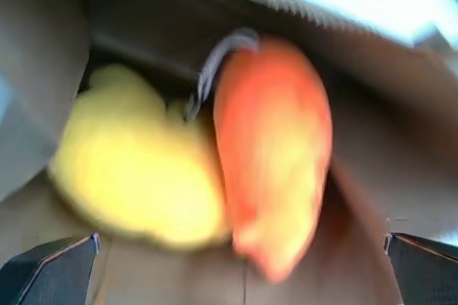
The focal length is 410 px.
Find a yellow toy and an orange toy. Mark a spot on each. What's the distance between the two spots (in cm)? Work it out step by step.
Yellow toy: at (134, 177), depth ≈ 16.5 cm
Orange toy: at (275, 151), depth ≈ 15.8 cm
Offset in the image plane ≈ 5.6 cm
Depth offset = 16.5 − 15.8 = 0.7 cm
Distance = √(offset in the image plane² + depth offset²) = √(5.6² + 0.7²) = 5.6 cm
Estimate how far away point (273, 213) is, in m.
0.160
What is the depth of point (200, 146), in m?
0.177
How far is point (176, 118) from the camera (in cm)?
18.3
